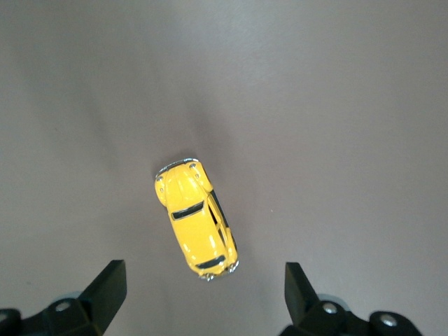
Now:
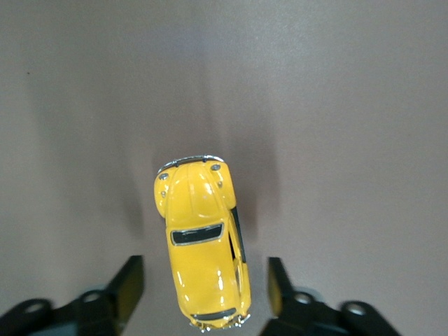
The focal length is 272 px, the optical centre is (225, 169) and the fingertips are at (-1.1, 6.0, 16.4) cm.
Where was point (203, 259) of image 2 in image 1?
[194, 226]
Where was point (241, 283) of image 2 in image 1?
[225, 239]
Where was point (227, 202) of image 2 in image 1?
[205, 187]
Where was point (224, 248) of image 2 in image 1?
[207, 216]
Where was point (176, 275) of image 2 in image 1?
[179, 239]
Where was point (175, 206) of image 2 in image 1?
[171, 196]
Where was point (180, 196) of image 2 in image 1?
[173, 189]
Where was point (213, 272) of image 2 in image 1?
[203, 233]
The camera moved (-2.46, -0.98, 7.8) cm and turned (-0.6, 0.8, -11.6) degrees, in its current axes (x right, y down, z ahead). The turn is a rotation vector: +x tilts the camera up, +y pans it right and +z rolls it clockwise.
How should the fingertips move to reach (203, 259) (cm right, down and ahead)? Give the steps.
In image 1: (194, 226)
Lens distortion: small
Corrected for the turn = (194, 226) rotated by (0.6, -0.8, 11.6) degrees = (180, 215)
Shift in y = 215 − 259 = -44 px
Pixels from centre = 215 − 169 = 46 px
Depth = (focal length × move down − pixels from centre × move ahead) / shift = (272 × (-0.98) − 46 × 7.8) / (-44) = (-266.56 − 358.8) / (-44) = -625.36 / (-44) = 14.2 cm
Right of the camera = (x − centre x) × depth / focal length = (203 − 225) × 14.2 / 272 = -1.1 cm
Down from the camera = (y − centre y) × depth / focal length = (259 − 169) × 14.2 / 272 = 4.7 cm
Offset = (right, down, depth) − fingertips = (-1.1, 4.7, 14.2) − (-1.1, 6.0, 16.4) = (0.0, -1.3, -2.2) cm
Between the fingers? maybe
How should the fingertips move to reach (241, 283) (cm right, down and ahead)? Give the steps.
In image 1: (225, 239)
Lens distortion: small
Corrected for the turn = (225, 239) rotated by (0.6, -0.8, 11.6) degrees = (207, 234)
Shift in y = 234 − 283 = -49 px
Pixels from centre = 234 − 169 = 65 px
Depth = (focal length × move down − pixels from centre × move ahead) / shift = (272 × (-0.98) − 65 × 7.8) / (-49) = (-266.56 − 507) / (-49) = -773.56 / (-49) = 15.8 cm
Right of the camera = (x − centre x) × depth / focal length = (241 − 225) × 15.8 / 272 = 0.9 cm
Down from the camera = (y − centre y) × depth / focal length = (283 − 169) × 15.8 / 272 = 6.6 cm
Offset = (right, down, depth) − fingertips = (0.9, 6.6, 15.8) − (-1.1, 6.0, 16.4) = (2.0, 0.6, -0.6) cm
Between the fingers? yes
